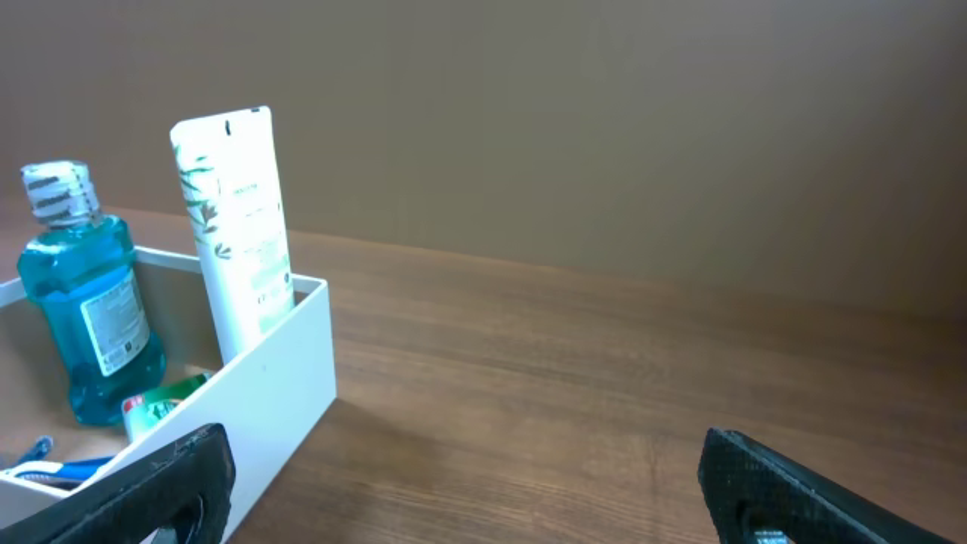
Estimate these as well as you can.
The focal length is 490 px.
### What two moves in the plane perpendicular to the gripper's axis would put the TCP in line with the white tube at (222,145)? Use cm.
The sideways and vertical offset from the gripper's axis to the white tube at (222,145) is 13.6 cm left and 2.5 cm up.

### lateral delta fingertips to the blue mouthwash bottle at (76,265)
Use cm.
For the blue mouthwash bottle at (76,265): 24.2 cm left.

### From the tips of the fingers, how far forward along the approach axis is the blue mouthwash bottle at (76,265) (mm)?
Looks like 191 mm.

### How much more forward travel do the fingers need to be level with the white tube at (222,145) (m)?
Around 0.187 m forward.

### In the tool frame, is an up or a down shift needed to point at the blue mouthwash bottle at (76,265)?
For pointing at the blue mouthwash bottle at (76,265), the required vertical shift in gripper coordinates is down.

